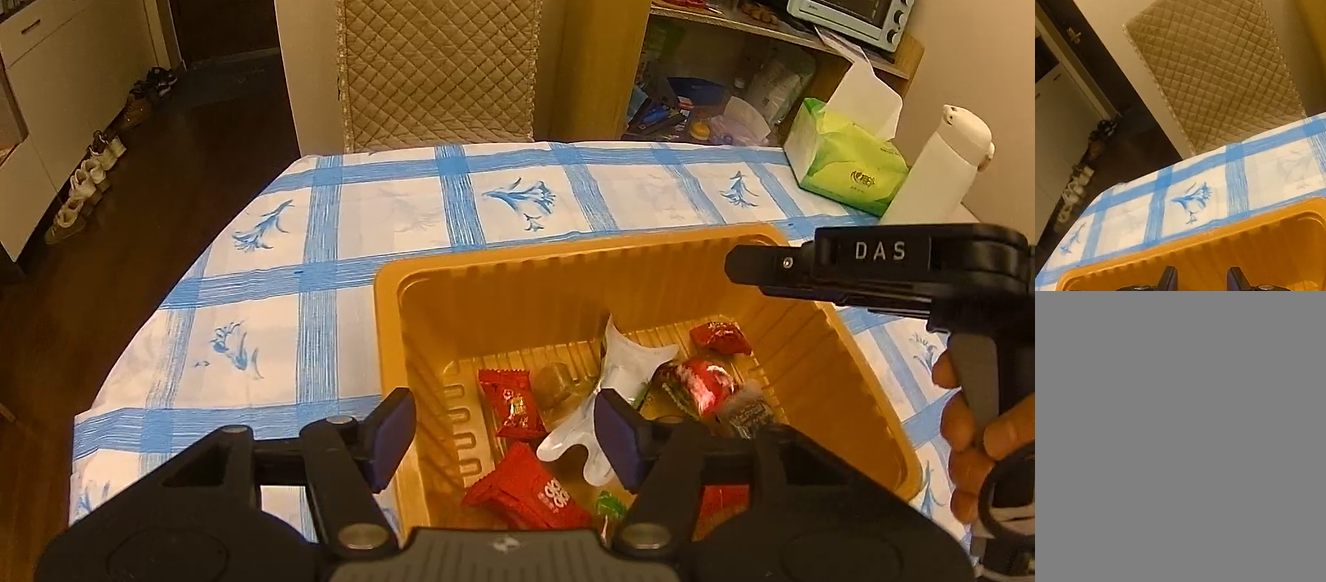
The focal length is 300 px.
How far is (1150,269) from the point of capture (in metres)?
0.242

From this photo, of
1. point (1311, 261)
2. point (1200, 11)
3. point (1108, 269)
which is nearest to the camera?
point (1311, 261)

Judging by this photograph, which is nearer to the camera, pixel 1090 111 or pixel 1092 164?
pixel 1092 164

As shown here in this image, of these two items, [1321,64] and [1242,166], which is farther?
[1321,64]

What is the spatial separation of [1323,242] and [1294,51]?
1.054 m

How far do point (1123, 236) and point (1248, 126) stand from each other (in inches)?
29.44

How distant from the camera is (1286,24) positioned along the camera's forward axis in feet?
3.368

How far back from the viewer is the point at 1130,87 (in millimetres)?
3080

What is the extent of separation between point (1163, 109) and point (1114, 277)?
1116mm

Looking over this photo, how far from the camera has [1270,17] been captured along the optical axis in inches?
40.52

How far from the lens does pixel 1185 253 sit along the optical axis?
22.7 cm

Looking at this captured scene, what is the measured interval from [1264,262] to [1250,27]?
82.2 cm

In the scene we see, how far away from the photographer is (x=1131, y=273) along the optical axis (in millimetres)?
248

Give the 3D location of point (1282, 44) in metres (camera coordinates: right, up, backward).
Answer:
(0.380, 0.402, -1.078)

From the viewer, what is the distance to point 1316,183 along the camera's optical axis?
29.2cm

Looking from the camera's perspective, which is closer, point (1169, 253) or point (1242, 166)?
point (1169, 253)

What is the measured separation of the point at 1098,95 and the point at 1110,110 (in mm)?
224

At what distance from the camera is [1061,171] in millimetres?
2397

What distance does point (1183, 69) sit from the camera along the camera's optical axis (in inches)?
38.47

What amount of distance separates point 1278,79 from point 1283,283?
830 mm

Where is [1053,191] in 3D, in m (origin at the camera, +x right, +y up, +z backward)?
(-1.011, -0.331, -2.247)

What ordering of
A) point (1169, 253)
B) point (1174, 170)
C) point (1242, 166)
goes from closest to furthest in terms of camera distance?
1. point (1169, 253)
2. point (1242, 166)
3. point (1174, 170)

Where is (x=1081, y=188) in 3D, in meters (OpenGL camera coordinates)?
(-0.792, -0.317, -2.304)
